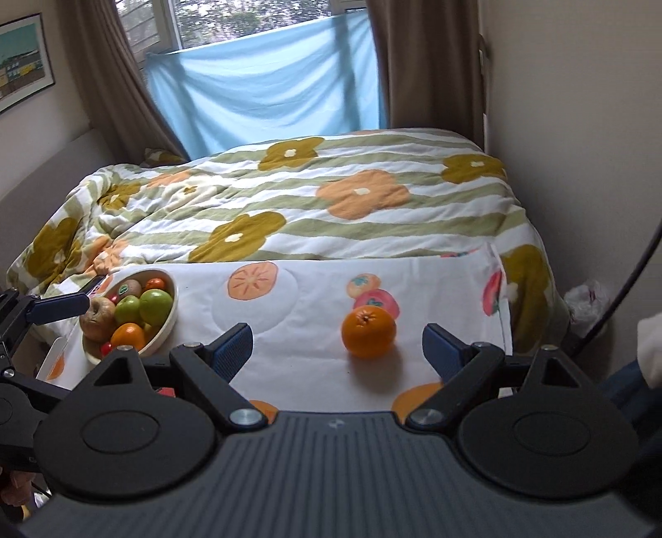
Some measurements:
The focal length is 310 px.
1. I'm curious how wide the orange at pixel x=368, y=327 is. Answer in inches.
2.3 inches
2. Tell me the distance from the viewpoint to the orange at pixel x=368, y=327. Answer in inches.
12.4 inches
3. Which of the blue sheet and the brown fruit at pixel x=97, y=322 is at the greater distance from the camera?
the blue sheet
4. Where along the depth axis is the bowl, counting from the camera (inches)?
14.0 inches
